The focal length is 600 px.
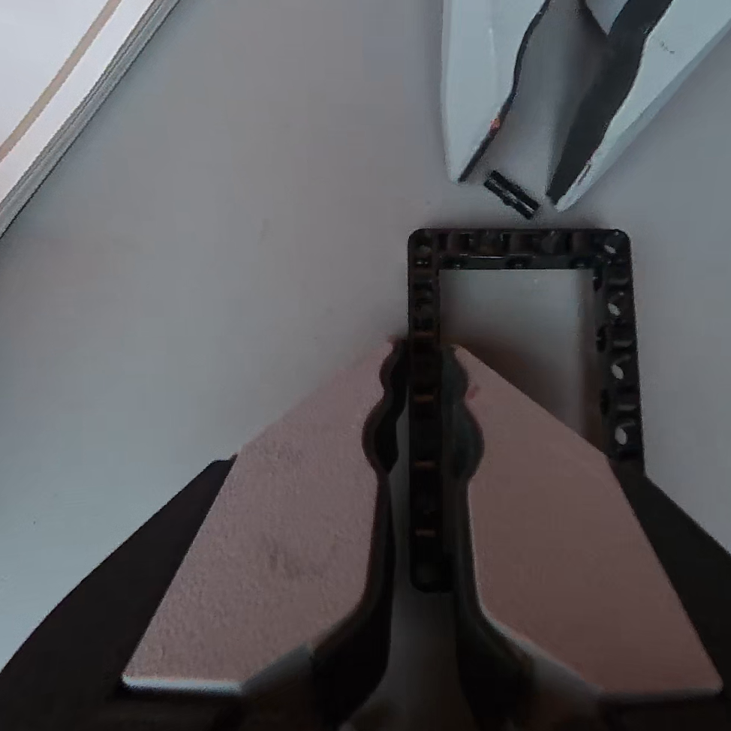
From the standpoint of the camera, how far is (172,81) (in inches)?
6.34

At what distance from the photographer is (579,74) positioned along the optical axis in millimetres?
178

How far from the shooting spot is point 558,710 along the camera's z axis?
6.1 cm

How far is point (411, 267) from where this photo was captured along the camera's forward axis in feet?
0.499

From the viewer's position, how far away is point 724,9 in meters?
0.133

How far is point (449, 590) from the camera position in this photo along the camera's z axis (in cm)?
13.8

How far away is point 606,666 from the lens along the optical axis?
0.061 metres

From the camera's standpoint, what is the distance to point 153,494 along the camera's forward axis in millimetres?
141

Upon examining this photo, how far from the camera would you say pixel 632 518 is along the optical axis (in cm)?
8.0
